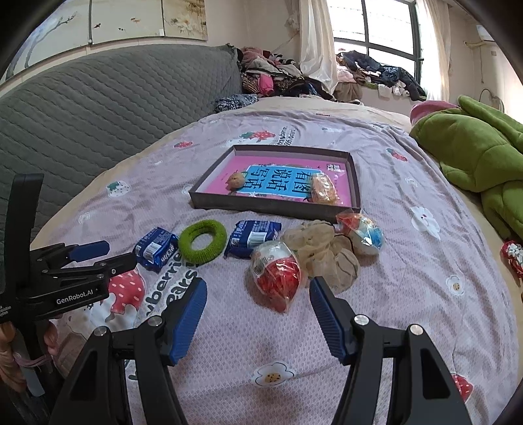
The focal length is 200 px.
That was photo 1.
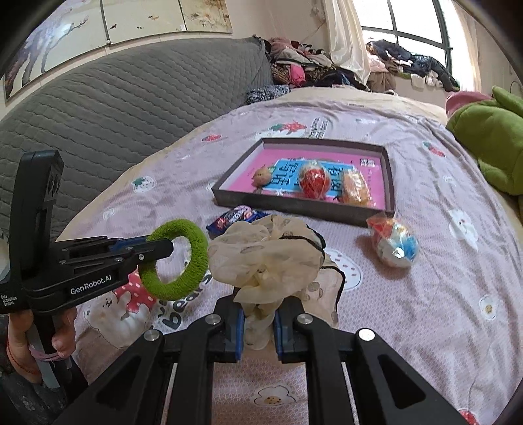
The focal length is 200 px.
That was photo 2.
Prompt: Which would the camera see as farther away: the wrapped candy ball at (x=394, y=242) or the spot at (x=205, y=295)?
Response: spot at (x=205, y=295)

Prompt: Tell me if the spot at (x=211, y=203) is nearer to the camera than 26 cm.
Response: No

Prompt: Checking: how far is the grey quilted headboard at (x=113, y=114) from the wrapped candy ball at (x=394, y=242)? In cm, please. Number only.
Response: 92.9

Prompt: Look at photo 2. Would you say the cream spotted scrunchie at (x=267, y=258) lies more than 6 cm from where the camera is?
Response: Yes

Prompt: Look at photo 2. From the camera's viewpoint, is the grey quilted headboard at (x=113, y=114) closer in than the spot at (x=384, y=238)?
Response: No

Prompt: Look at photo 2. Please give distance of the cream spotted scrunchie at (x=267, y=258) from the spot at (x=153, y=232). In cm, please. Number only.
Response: 14.1

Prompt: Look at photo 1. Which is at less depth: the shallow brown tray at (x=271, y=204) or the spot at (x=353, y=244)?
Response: spot at (x=353, y=244)

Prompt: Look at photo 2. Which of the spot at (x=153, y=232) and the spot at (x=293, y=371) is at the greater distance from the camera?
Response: spot at (x=153, y=232)

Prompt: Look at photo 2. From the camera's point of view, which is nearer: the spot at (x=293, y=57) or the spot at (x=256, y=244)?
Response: spot at (x=256, y=244)

